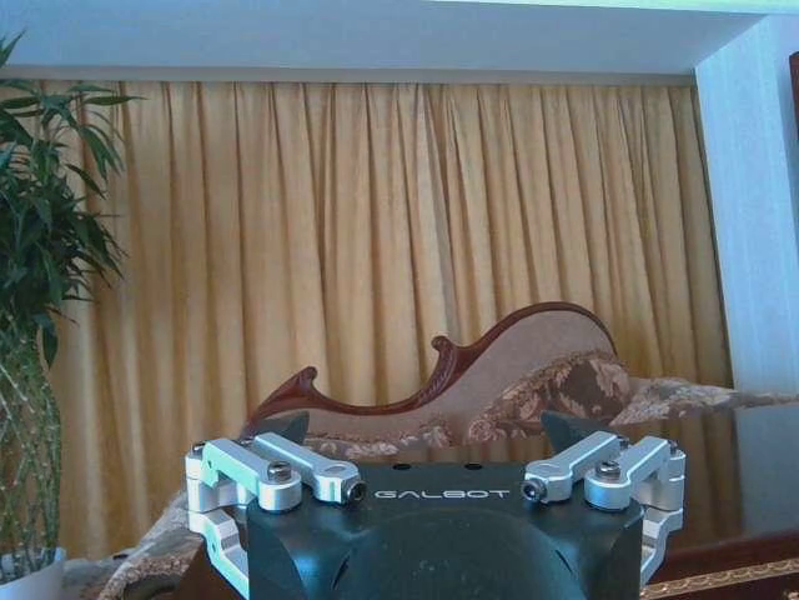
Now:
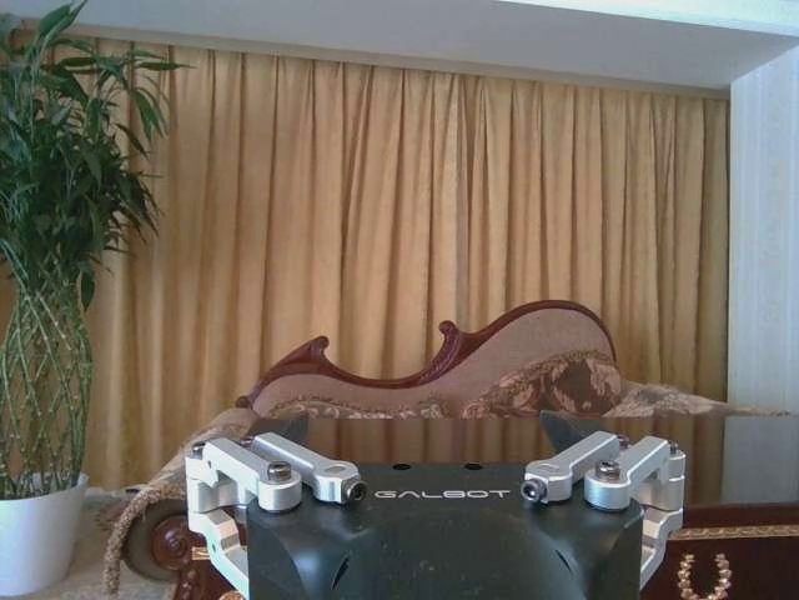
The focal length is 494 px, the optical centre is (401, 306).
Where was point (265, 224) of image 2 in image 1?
[238, 256]
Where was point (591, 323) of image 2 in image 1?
[588, 321]
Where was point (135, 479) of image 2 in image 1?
[122, 543]
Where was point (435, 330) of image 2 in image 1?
[427, 347]
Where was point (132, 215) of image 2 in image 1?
[93, 260]
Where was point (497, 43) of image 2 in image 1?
[458, 47]
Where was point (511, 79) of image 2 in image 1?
[475, 84]
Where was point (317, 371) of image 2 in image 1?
[308, 405]
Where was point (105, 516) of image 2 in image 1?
[91, 590]
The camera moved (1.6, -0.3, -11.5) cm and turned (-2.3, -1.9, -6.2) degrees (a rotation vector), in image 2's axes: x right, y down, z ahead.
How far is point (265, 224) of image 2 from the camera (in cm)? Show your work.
Match in image 1: (238, 256)
Lens distortion: small
Without the rotation = (238, 256) rotated by (2.3, 1.9, 6.2) degrees = (262, 220)
Disparity in y = 220 - 224 = -4 px, too small to triangulate
Estimated depth ≈ 259.1 cm
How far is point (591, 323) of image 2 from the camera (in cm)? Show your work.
Match in image 1: (588, 321)
Lens distortion: small
Without the rotation = (588, 321) rotated by (2.3, 1.9, 6.2) degrees = (605, 323)
Disparity in x = 605 - 591 = 14 px
Pixels from centre = 605 - 401 = 204 px
Depth = (focal length · move right - pixels from centre · move ahead) / disparity = (494 · 1.6 - 204 · (-11.5)) / 14 = (790.4 - (-2346)) / 14 = 3136.4 / 14 = 224.0 cm
